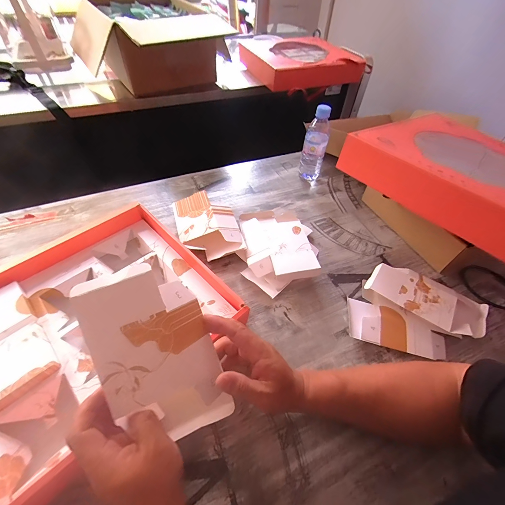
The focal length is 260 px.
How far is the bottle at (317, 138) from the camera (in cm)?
68.0
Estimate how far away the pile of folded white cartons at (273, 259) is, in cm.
54.6
